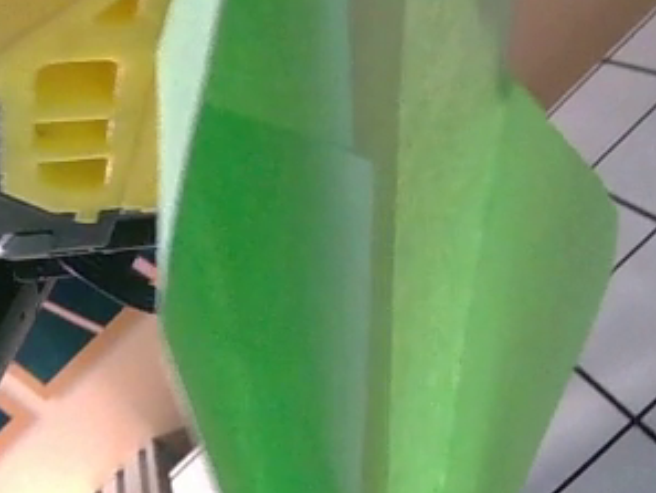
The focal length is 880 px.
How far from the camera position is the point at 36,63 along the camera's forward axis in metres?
0.099

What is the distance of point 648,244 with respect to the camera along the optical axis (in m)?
0.533

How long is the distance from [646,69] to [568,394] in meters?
0.293

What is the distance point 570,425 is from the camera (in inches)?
18.74

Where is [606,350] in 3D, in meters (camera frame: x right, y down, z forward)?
(0.155, 0.058, 0.495)

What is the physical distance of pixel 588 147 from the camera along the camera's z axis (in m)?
0.646

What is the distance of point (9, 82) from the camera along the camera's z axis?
0.331 feet

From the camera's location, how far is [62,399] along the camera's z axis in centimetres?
77.8

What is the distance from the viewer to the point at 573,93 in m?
0.713

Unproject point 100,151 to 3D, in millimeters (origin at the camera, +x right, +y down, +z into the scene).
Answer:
(-31, -13, 119)

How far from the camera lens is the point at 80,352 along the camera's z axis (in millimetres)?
766

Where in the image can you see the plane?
(369, 374)
